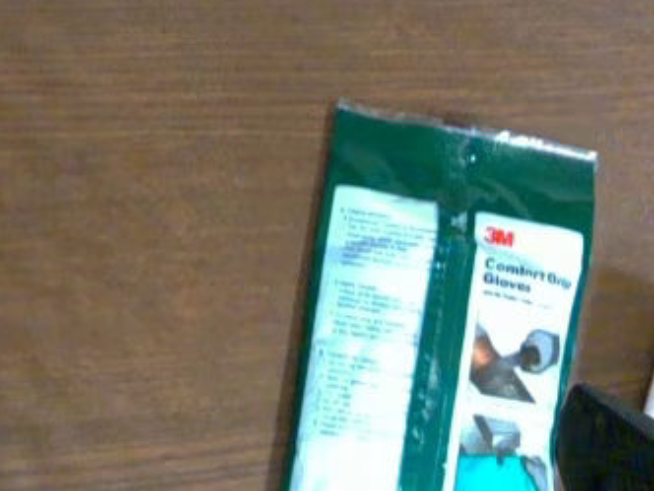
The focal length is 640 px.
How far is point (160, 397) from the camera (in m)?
0.305
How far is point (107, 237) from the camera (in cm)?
31.4
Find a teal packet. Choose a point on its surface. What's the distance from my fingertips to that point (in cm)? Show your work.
Where the fingertips would meet: at (239, 427), depth ~ 9.5 cm
Teal packet: at (456, 215), depth ~ 31.7 cm
Ahead = object depth - fingertip depth = 31.7 - 9.5 = 22.2 cm
Right of the fingertips ~ 10.5 cm
Down from the fingertips ~ -2.6 cm
Distance = sqrt(ahead**2 + right**2 + down**2) = sqrt(22.2**2 + 10.5**2 + (-2.6)**2) = 24.7 cm
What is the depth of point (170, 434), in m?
0.303
